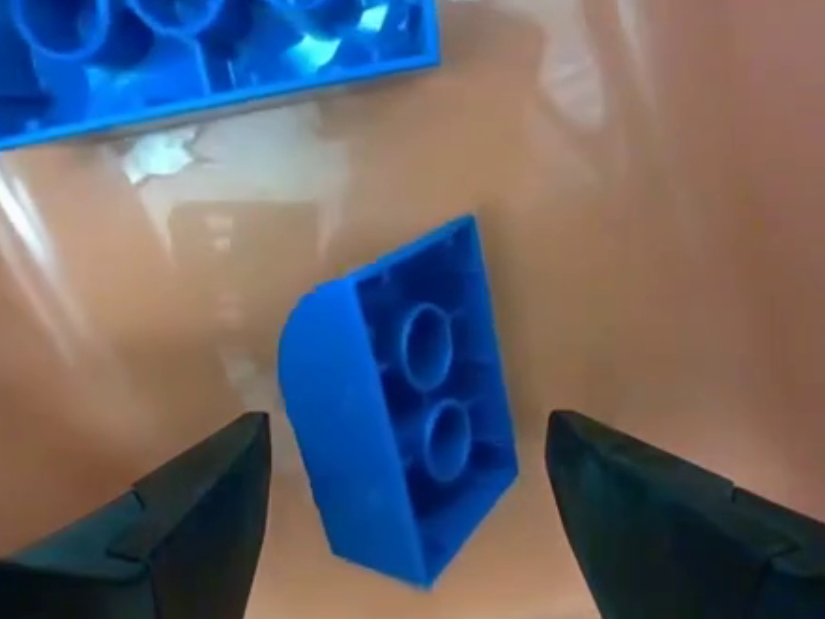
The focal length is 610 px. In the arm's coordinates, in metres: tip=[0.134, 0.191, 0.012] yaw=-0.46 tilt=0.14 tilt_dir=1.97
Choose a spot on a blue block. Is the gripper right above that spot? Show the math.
Blue block: pixel (390, 348)
Spot straight below the gripper: (407, 441)
Offset right in the image: about -0.003 m
Offset up in the image: about 0.022 m
Image right, in the arm's axes = (cos(yaw), sin(yaw)) = (cos(-0.46), sin(-0.46)) = (0.896, -0.444)
Image up, in the arm's axes = (-sin(yaw), cos(yaw)) = (0.444, 0.896)
Move = offset right * image right + offset up * image up = -0.003 * (0.896, -0.444) + 0.022 * (0.444, 0.896) = (0.007, 0.021) m
Goal = tip + move = (0.134, 0.191) + (0.007, 0.021) = (0.141, 0.212) m
Distance to move = sqrt(0.007^2 + 0.021^2) = 0.022 m
Lined up (within 0.02 m)? 0.022 >= 0.02, so no
